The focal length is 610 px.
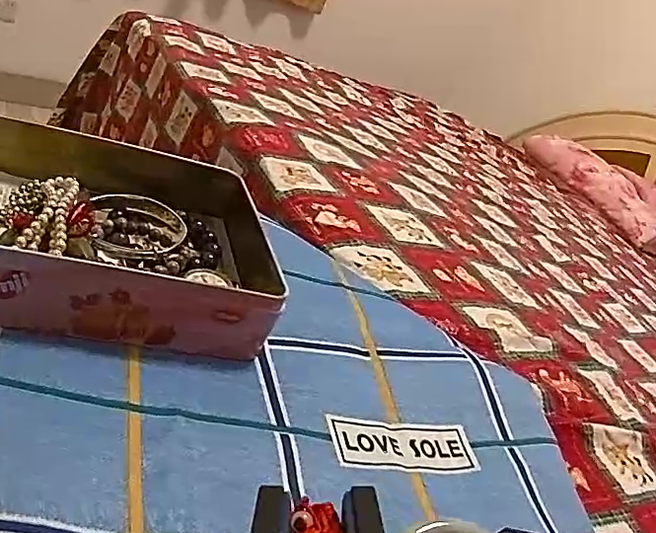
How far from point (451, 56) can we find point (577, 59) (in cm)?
64.1

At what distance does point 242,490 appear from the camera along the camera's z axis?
10.41 inches

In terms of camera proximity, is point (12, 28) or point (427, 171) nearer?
point (427, 171)

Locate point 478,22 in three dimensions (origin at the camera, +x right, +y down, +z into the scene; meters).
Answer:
(0.748, -1.235, 2.804)

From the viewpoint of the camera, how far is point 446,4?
2673 millimetres

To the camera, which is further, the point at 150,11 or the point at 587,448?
the point at 150,11

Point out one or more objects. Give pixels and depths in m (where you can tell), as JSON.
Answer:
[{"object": "pink tin box", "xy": [98, 301], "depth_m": 0.293}, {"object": "red patterned cover", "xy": [502, 262]}]

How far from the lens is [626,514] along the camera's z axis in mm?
407

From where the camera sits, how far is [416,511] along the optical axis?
0.303m

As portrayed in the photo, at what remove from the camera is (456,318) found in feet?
1.864

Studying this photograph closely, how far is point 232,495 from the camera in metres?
0.258

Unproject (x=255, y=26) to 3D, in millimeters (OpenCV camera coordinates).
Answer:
(-292, -1003, 2372)

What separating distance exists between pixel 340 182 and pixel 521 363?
1.094ft

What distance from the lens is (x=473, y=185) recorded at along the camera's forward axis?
1.202 m

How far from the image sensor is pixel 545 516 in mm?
328

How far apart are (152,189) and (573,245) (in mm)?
1046

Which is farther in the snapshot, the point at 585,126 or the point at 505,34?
the point at 505,34

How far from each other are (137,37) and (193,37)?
0.404 feet
